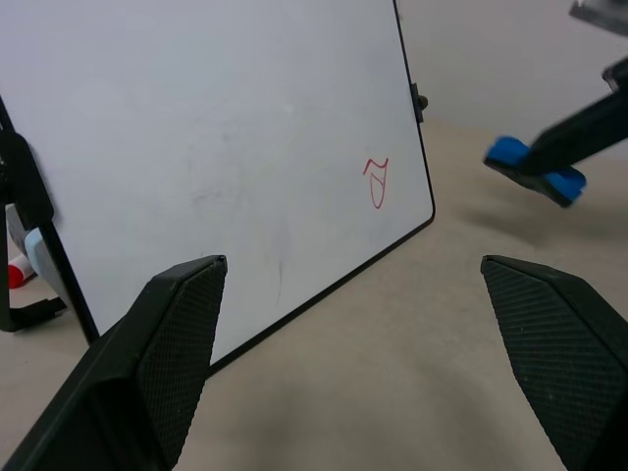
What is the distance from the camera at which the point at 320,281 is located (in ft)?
0.786

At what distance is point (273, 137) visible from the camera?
8.53 inches

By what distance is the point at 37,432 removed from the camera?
52mm

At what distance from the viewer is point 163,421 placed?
0.217 feet

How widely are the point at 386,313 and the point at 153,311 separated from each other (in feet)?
0.591

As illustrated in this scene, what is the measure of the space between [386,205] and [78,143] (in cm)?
20.7

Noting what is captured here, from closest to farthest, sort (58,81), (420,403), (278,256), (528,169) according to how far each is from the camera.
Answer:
1. (58,81)
2. (420,403)
3. (278,256)
4. (528,169)

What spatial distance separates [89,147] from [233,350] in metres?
0.112

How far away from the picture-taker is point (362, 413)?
0.167 m

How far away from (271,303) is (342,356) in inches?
1.87

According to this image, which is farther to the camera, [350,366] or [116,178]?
[350,366]

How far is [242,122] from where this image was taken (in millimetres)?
202

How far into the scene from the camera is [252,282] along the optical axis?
0.204 m

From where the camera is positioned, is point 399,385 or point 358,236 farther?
point 358,236

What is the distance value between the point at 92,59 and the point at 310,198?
0.424ft

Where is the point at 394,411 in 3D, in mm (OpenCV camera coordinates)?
(35, 76, 168)

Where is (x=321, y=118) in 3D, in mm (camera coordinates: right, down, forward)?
(5, -76, 246)

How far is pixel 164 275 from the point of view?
82 mm

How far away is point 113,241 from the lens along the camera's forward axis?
0.155 m

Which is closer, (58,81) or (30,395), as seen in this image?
(58,81)

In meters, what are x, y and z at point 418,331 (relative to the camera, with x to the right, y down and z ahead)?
(0.059, 0.053, 0.217)

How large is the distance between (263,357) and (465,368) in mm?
101

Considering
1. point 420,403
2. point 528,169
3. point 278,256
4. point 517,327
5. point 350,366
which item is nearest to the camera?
point 517,327
